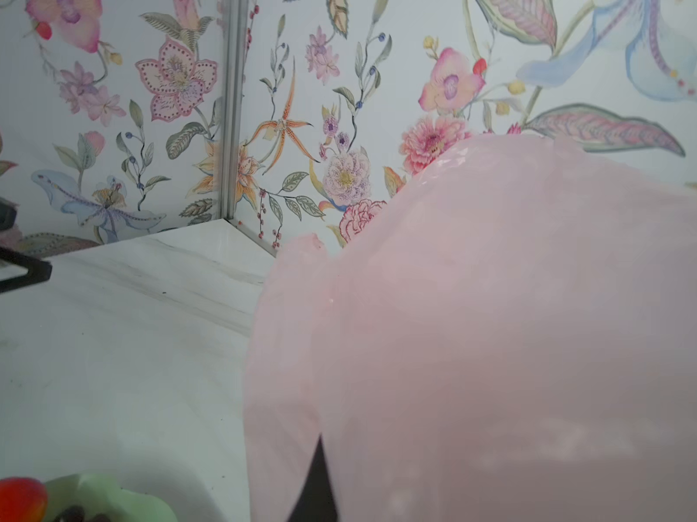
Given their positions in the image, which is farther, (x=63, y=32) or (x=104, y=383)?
(x=63, y=32)

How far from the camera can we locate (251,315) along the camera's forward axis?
540mm

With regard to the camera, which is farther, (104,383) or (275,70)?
(275,70)

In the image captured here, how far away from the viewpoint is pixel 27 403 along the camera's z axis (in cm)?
33.8

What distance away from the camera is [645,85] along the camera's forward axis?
0.34 m

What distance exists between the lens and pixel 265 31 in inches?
23.68

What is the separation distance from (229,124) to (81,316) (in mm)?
494

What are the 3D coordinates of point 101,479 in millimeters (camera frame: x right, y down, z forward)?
(-216, 179, 259)

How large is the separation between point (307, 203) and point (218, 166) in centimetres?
28.6

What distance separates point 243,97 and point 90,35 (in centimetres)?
28.8

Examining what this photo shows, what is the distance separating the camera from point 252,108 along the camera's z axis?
2.244 feet

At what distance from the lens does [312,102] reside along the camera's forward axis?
1.934ft

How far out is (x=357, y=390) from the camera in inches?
9.70

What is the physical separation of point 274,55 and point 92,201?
47.4cm

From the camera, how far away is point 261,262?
67.6 cm

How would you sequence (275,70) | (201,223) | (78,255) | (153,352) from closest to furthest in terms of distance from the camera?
(153,352) → (78,255) → (275,70) → (201,223)

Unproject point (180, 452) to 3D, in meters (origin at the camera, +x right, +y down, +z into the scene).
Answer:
(-0.195, 0.206, 0.343)
